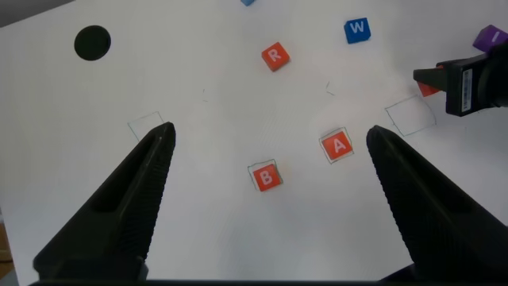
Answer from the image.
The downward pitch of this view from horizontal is 83 degrees.
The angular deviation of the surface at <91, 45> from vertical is 90 degrees.
